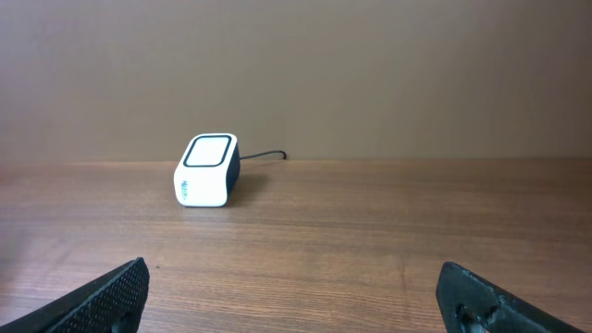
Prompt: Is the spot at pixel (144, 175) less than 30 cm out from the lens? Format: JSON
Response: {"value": false}

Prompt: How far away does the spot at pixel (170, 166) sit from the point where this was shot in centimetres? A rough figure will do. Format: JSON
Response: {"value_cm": 67}

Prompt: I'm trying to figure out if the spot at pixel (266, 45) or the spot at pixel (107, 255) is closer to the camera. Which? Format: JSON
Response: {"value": "spot at pixel (107, 255)"}

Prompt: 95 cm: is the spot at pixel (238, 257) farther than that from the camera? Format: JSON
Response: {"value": false}

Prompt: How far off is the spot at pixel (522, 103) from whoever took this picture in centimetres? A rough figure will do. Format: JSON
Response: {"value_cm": 54}

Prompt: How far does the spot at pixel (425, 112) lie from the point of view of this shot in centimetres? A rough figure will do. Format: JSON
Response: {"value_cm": 57}

